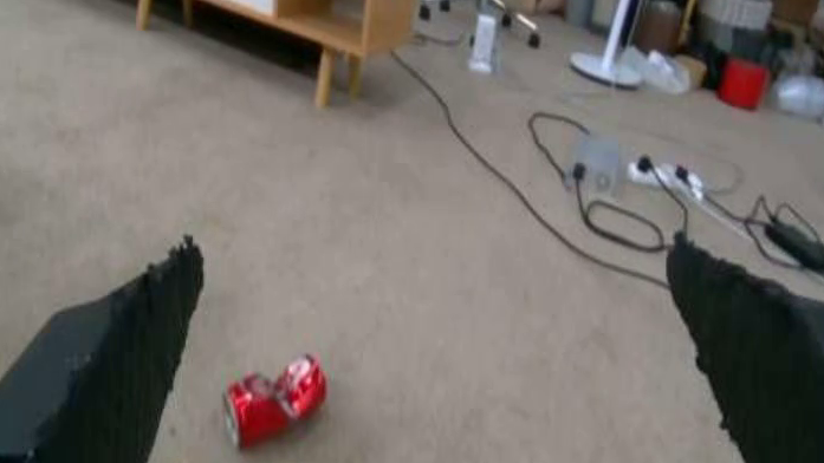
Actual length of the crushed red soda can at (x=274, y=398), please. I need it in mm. Maybe 127 mm.
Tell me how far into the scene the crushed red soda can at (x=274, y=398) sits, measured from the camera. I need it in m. Estimated at 0.688 m.
